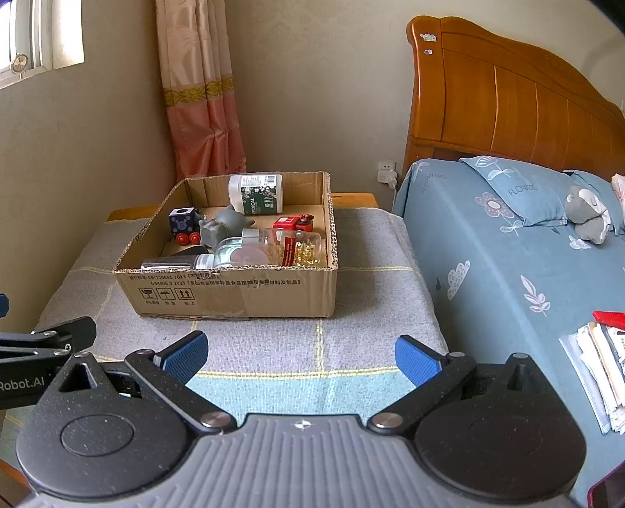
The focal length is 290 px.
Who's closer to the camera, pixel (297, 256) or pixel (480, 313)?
Pixel (297, 256)
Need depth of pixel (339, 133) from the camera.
1.158 m
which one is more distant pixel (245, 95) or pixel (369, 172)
Pixel (369, 172)
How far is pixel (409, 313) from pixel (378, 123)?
1.061 m
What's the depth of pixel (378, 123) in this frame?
1.123 m
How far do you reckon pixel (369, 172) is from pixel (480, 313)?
0.897 m
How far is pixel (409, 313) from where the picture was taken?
0.337 m
